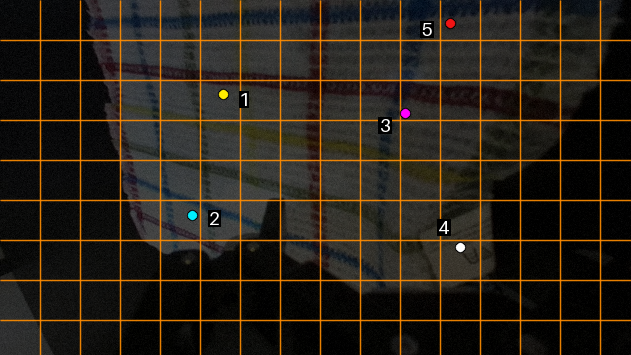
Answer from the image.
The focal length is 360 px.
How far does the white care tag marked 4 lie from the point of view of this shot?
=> about 13.7 cm
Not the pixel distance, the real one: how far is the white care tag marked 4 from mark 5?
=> about 8.1 cm
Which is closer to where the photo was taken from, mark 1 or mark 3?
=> mark 3
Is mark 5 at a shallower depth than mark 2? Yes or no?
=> yes
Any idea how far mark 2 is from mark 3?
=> about 16.9 cm
